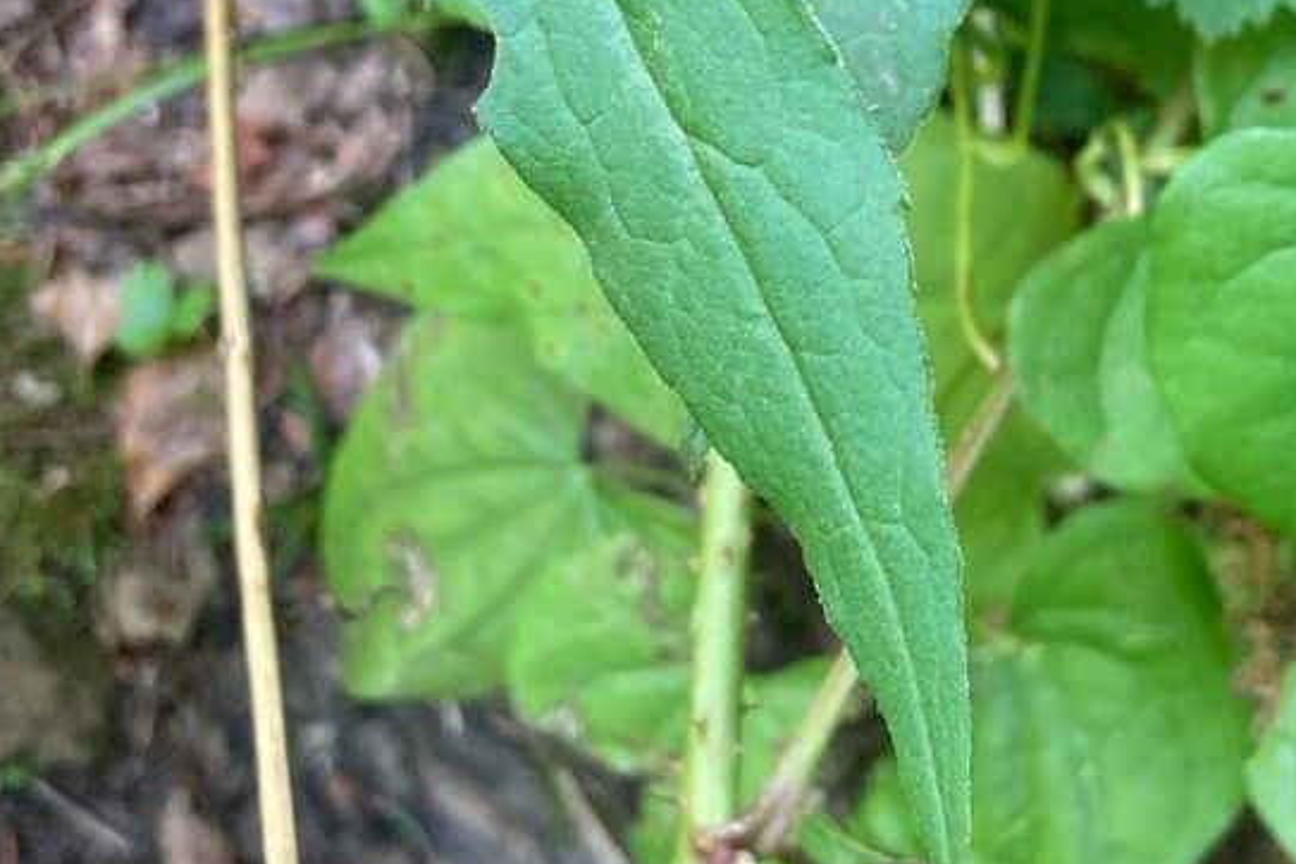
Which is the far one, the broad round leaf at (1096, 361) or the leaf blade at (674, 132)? The broad round leaf
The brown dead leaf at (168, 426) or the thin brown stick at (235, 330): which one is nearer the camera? The thin brown stick
